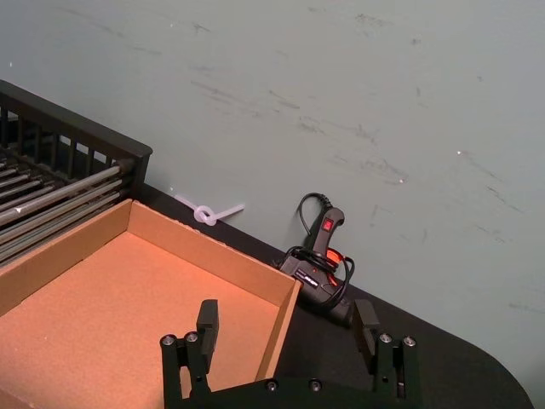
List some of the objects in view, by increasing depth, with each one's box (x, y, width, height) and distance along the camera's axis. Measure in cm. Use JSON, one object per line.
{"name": "open cardboard box", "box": [0, 200, 300, 209], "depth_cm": 26.3}
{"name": "black barcode scanner", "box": [280, 193, 74, 133], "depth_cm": 35.7}
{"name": "black roller rack", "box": [0, 80, 152, 185], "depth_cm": 38.7}
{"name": "white plastic strap", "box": [174, 194, 71, 33], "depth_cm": 43.5}

